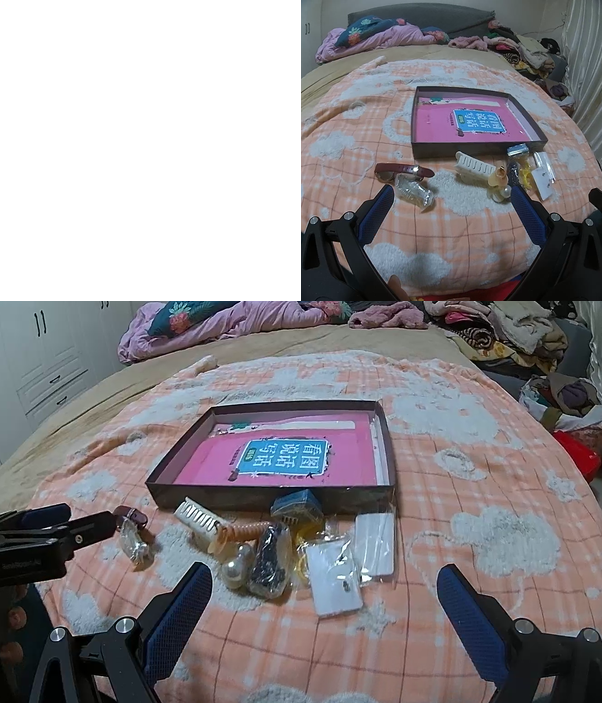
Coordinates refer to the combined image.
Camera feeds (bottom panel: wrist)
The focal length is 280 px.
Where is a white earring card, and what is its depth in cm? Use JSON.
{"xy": [336, 586], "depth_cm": 22.6}
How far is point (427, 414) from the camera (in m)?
0.48
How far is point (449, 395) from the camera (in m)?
0.55
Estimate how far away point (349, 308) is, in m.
1.39
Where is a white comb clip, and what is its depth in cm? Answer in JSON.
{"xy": [198, 520], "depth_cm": 26.7}
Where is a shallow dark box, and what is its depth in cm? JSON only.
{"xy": [164, 487], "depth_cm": 30.0}
